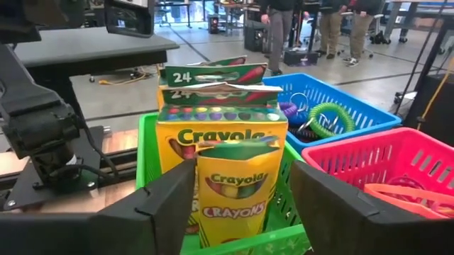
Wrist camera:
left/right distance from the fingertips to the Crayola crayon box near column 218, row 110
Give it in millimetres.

15 millimetres left, more or less.

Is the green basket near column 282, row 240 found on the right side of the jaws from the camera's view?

Yes.

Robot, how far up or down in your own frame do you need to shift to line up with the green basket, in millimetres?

Estimate: 38 millimetres down.

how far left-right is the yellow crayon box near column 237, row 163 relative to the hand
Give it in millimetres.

5 millimetres left, approximately.

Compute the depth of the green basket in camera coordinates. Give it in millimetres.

Roughly 117 millimetres from the viewpoint.

